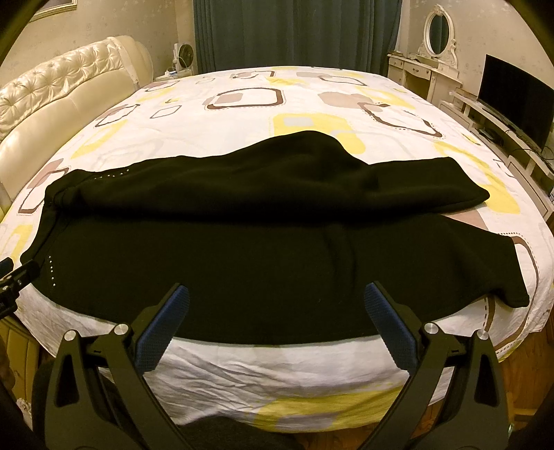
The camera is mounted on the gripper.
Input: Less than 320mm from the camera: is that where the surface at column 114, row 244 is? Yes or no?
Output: yes
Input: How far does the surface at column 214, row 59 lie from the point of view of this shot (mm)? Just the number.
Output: 2182
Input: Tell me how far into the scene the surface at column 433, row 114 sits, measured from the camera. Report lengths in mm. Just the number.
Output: 595
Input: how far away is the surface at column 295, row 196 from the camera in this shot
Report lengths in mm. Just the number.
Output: 223
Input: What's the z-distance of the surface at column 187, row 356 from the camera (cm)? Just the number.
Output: 14.5
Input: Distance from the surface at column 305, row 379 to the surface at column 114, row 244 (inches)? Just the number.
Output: 10.4
